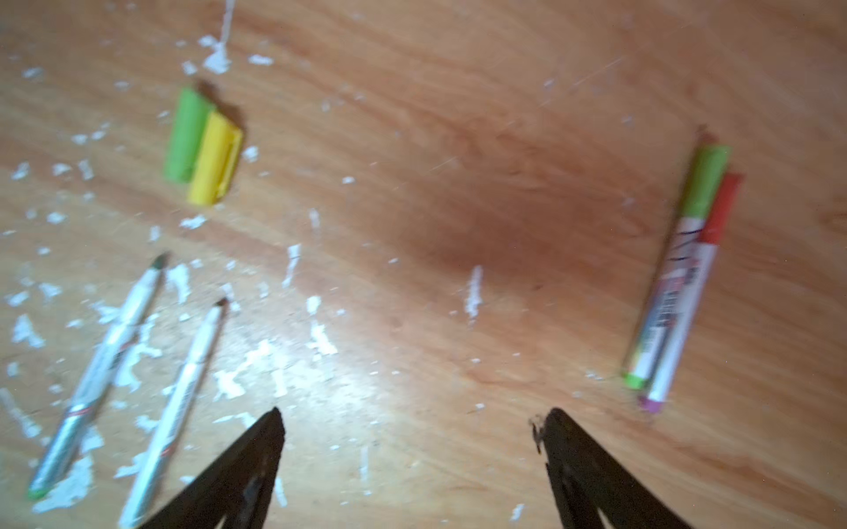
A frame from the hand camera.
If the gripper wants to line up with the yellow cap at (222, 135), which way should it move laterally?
left

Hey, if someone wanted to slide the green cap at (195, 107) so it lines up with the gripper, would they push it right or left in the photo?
right

